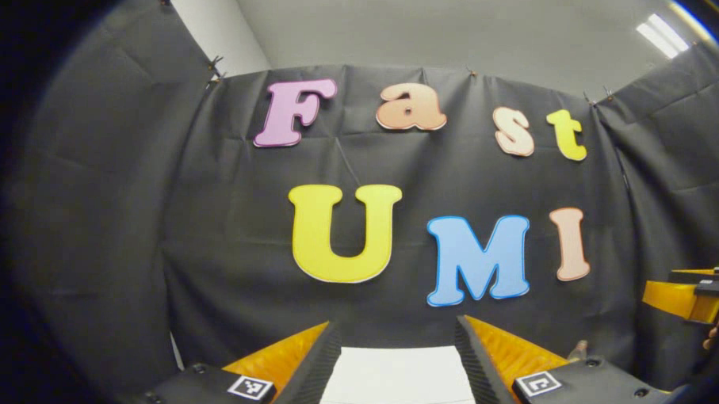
1. What's the camera depth reading for the surface at (x=215, y=344)? (in cm)
About 62.2 centimetres
2. camera to the surface at (x=223, y=284) distance pls
(in cm)
About 67.8 centimetres
3. Is the surface at (x=541, y=362) set back farther from the camera than the surface at (x=451, y=142)?
No
4. Estimate, in the real 3D scene, the distance from the surface at (x=532, y=311) to the surface at (x=541, y=362). (in cm)
About 84.2 centimetres
5. Estimate depth: the surface at (x=223, y=79). (in cm)
About 95.0 centimetres
6. What's the camera's distance to the surface at (x=532, y=311)? (in cm)
About 63.9 centimetres
